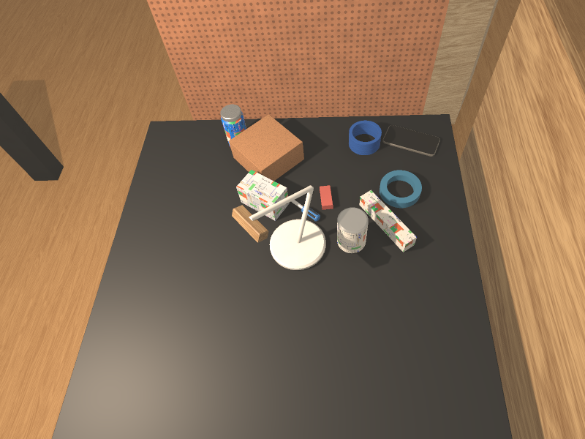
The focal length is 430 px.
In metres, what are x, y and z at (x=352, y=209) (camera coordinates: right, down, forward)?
(0.145, -0.024, 1.038)

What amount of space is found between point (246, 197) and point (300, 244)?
0.656 ft

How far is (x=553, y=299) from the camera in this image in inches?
34.17

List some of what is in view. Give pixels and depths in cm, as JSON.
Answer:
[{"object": "can", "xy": [352, 230], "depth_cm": 100.8}, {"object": "phone", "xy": [412, 140], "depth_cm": 126.7}, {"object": "screwdriver", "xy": [311, 212], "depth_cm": 114.7}, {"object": "box", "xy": [262, 193], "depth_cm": 112.9}]

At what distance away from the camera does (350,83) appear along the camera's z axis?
166.6 centimetres

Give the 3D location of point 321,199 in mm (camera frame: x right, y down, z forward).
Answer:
(79, -55, 1170)

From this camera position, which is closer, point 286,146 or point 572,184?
point 572,184

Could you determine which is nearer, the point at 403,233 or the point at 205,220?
the point at 403,233

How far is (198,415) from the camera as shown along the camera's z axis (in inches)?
36.38

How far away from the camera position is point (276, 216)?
1161 mm

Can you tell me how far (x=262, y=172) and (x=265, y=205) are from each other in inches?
4.17

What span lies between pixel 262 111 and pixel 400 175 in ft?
2.732

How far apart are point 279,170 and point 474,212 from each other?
0.643 metres

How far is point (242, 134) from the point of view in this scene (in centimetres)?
124.4

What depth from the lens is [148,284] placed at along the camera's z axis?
1.100m

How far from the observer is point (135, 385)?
969 millimetres

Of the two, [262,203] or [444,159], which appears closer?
[262,203]

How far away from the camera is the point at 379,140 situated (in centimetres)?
124.0
